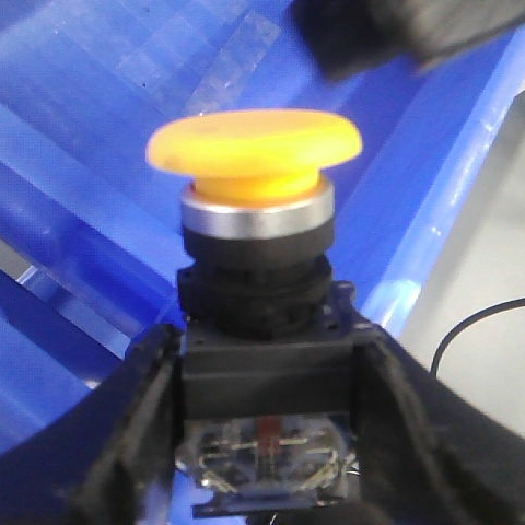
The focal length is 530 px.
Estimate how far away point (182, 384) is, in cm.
10.8
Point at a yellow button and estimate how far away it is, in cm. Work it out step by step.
Position in the image: (257, 158)
Endpoints: (147, 157), (351, 157)
Span in pixels = 351 − 147 = 204 px
Physical span ≈ 3.7 cm
Distance from the camera = focal length × physical span / span in pixels = 530 × 3.7 / 204 = 9.6 cm
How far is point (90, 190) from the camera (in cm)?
17.7
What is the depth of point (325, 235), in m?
0.103
